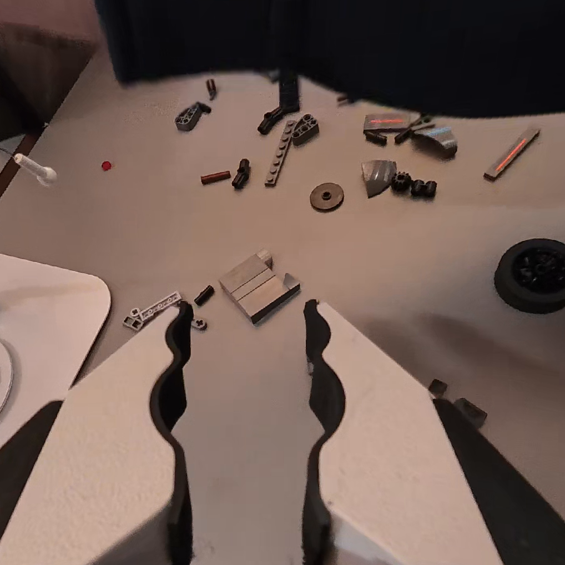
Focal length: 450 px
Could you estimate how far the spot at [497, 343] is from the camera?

26.2 cm

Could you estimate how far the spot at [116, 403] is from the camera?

8.6 cm

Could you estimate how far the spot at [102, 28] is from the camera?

13.0 cm

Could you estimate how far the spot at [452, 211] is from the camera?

31.5 cm

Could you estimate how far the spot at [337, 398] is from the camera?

9.5 cm

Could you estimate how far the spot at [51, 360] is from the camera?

30.6 cm

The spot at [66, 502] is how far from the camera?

6.4 cm

